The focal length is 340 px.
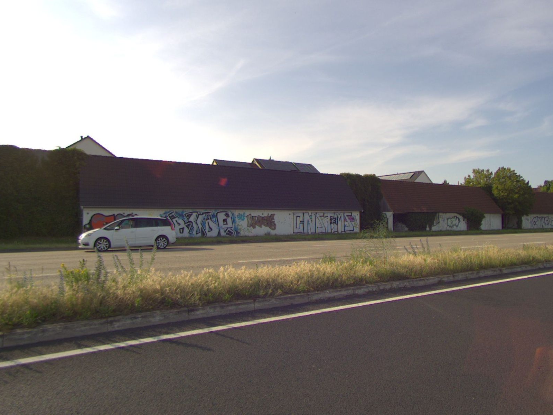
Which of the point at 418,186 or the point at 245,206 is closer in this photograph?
the point at 245,206

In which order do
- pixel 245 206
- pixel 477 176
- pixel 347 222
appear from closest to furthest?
pixel 245 206 < pixel 347 222 < pixel 477 176

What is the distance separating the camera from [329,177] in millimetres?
39193

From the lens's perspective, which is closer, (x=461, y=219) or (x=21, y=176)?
(x=21, y=176)

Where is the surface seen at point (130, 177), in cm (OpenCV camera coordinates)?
(-1179, -236, 2758)

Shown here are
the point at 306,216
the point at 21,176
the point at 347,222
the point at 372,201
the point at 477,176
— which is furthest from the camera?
the point at 477,176

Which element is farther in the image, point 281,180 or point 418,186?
point 418,186

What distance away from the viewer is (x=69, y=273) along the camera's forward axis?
8049mm

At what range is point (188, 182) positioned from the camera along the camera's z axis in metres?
29.7

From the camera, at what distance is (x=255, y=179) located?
33705 mm

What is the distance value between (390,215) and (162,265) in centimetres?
3572

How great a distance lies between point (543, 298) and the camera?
19.4ft

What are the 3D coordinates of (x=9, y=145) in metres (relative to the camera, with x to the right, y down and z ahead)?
(-19.32, -4.34, 24.72)

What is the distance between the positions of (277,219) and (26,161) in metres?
20.6

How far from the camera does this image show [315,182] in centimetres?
3759

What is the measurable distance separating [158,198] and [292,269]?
23169 millimetres

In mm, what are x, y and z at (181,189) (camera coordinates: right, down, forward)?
(-8098, -1491, 28940)

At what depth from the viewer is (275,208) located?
3283 centimetres

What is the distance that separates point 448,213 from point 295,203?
2508 cm

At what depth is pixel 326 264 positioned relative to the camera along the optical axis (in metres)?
6.92

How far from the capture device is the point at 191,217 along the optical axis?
94.0 feet

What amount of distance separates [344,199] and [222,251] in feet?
85.6

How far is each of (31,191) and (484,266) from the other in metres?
28.5
